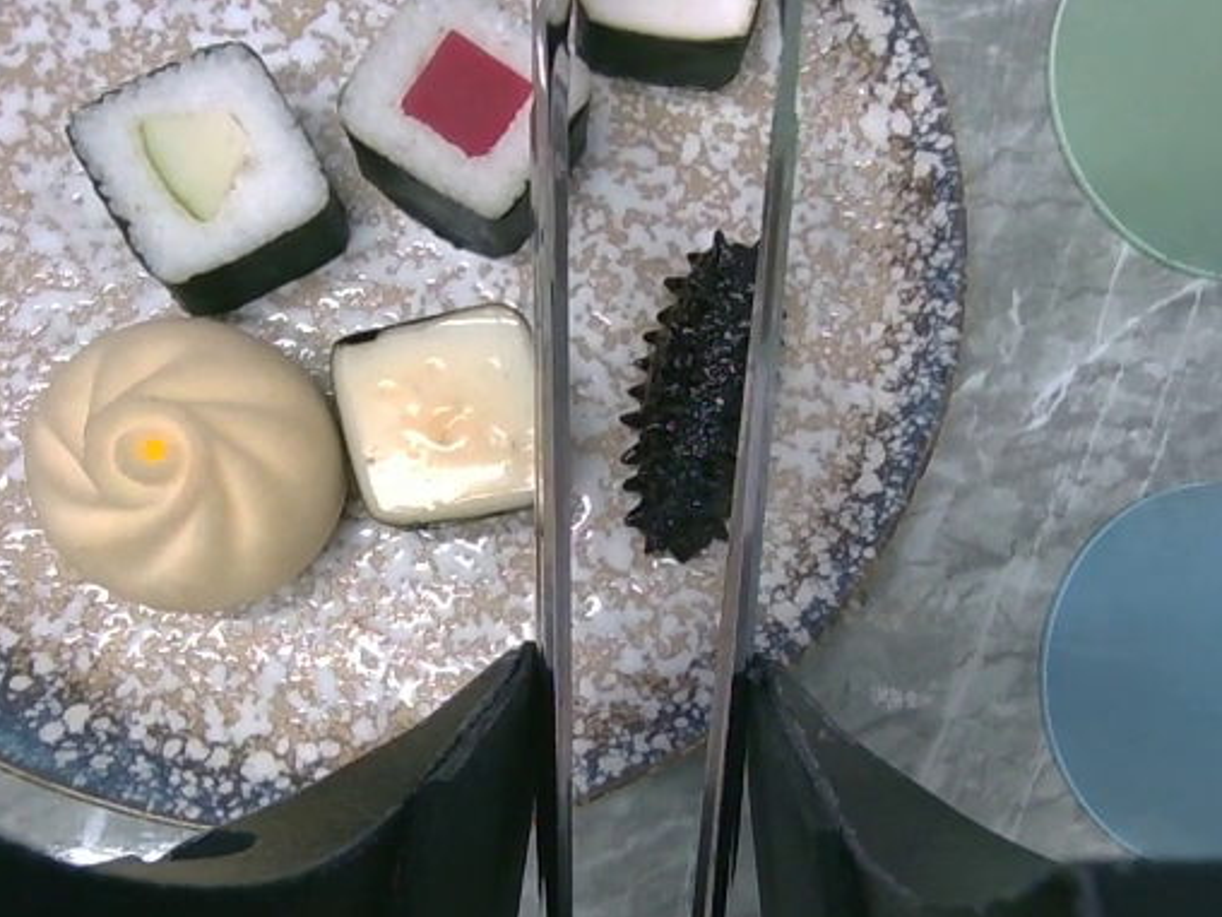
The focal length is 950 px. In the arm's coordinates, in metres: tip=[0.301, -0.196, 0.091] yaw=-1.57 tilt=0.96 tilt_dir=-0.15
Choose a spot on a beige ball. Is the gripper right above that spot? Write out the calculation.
Beige ball: at (181, 446)
Going straight down, the gripper lands at: (596, 657)
Offset right in the image ≈ -0.081 m
Offset up in the image ≈ 0.039 m
Image right, in the arm's axes = (cos(yaw), sin(yaw)) = (cos(-1.57), sin(-1.57)) = (0.001, -1.000)
Image up, in the arm's axes = (-sin(yaw), cos(yaw)) = (1.000, 0.001)
Move = offset right × image right + offset up × image up = -0.081 × (0.001, -1.000) + 0.039 × (1.000, 0.001) = (0.039, 0.081) m
Target = tip + move = (0.301, -0.196) + (0.039, 0.081) = (0.340, -0.115) m
Length of the move = √(0.039² + 0.081²) = 0.090 m
Lined up (within 0.02 m)? 0.090 ≥ 0.02, so no
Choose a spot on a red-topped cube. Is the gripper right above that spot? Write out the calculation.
Red-topped cube: at (463, 97)
Going straight down, the gripper lands at: (596, 657)
Offset right in the image ≈ -0.033 m
Offset up in the image ≈ 0.116 m
Image right, in the arm's axes = (cos(yaw), sin(yaw)) = (cos(-1.57), sin(-1.57)) = (0.001, -1.000)
Image up, in the arm's axes = (-sin(yaw), cos(yaw)) = (1.000, 0.001)
Move = offset right × image right + offset up × image up = -0.033 × (0.001, -1.000) + 0.116 × (1.000, 0.001) = (0.116, 0.033) m
Target = tip + move = (0.301, -0.196) + (0.116, 0.033) = (0.417, -0.163) m
Length of the move = √(0.116² + 0.033²) = 0.121 m
Lined up (within 0.02 m)? 0.121 ≥ 0.02, so no
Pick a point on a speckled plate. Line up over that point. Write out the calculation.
Speckled plate: at (186, 718)
Going straight down, the gripper lands at: (596, 657)
Offset right in the image ≈ -0.088 m
Offset up in the image ≈ -0.013 m
Image right, in the arm's axes = (cos(yaw), sin(yaw)) = (cos(-1.57), sin(-1.57)) = (0.001, -1.000)
Image up, in the arm's axes = (-sin(yaw), cos(yaw)) = (1.000, 0.001)
Move = offset right × image right + offset up × image up = -0.088 × (0.001, -1.000) + (-0.013) × (1.000, 0.001) = (-0.013, 0.088) m
Target = tip + move = (0.301, -0.196) + (-0.013, 0.088) = (0.288, -0.108) m
Length of the move = √((-0.013)² + 0.088²) = 0.089 m
Lined up before moving (within 0.02 m)? 0.089 ≥ 0.02, so no
